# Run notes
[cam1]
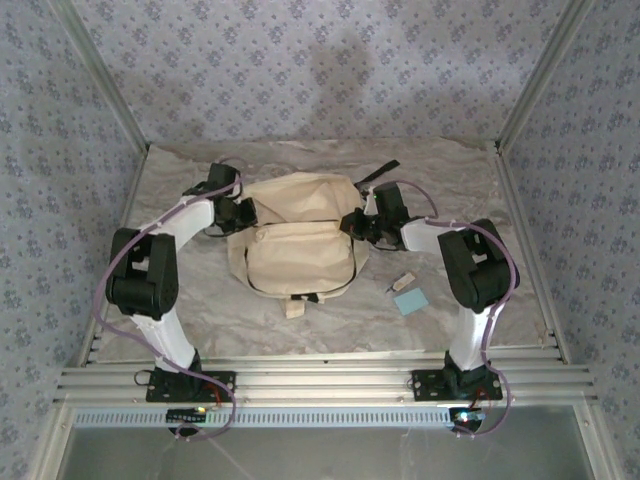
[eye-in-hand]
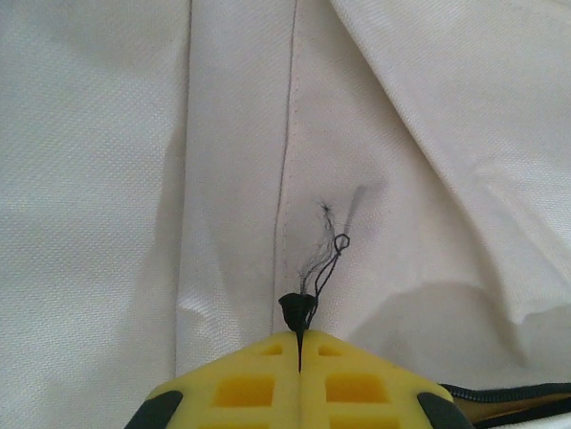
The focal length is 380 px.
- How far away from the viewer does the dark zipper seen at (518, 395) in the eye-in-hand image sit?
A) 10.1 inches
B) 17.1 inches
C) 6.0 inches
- C
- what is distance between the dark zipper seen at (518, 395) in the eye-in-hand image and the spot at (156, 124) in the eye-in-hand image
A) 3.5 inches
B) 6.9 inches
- B
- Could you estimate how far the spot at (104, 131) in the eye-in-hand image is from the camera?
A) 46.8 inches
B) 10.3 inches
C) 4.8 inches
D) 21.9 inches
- C
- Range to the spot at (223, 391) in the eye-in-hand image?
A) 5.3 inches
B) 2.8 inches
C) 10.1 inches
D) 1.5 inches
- B
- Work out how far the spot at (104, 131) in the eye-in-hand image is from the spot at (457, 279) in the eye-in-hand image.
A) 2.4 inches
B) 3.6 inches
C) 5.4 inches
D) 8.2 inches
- C
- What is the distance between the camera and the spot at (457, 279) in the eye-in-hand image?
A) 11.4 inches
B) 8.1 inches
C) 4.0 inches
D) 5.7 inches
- D
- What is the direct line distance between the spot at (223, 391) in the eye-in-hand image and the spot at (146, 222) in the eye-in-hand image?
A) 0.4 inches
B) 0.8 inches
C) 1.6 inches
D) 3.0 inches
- D
